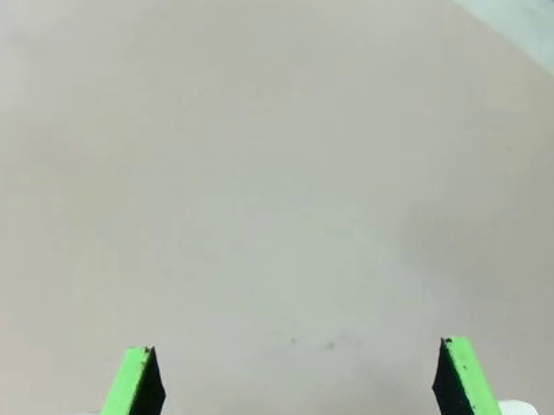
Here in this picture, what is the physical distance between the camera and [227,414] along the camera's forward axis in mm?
323

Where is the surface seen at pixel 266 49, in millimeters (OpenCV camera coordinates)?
(-9, -140, 426)

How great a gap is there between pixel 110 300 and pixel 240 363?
112 mm

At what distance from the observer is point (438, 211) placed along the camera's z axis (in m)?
0.357

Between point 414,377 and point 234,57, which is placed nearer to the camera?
point 414,377

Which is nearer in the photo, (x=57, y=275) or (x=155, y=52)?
(x=57, y=275)

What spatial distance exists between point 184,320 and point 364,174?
173 millimetres

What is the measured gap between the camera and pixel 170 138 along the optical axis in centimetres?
40.5

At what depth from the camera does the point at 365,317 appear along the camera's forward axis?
337 millimetres

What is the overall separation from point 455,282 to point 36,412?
0.336 metres

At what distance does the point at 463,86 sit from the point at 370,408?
26.9 cm

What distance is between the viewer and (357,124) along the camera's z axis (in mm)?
390

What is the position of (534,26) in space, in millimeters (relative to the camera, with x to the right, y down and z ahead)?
(878, -626, 1463)

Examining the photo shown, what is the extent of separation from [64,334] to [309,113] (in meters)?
0.264

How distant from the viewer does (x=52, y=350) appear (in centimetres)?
35.3

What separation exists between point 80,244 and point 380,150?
0.822 ft

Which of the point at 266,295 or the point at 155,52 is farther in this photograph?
the point at 155,52

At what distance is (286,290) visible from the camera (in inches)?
13.78

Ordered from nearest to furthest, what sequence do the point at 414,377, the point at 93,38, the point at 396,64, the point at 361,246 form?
the point at 414,377 < the point at 361,246 < the point at 396,64 < the point at 93,38

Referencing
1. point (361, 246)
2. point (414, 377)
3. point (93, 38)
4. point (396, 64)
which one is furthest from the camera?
point (93, 38)

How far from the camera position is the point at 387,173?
372mm

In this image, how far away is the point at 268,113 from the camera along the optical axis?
402 millimetres

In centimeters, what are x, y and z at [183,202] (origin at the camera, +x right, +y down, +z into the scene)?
(-7.3, -0.4, 38.3)
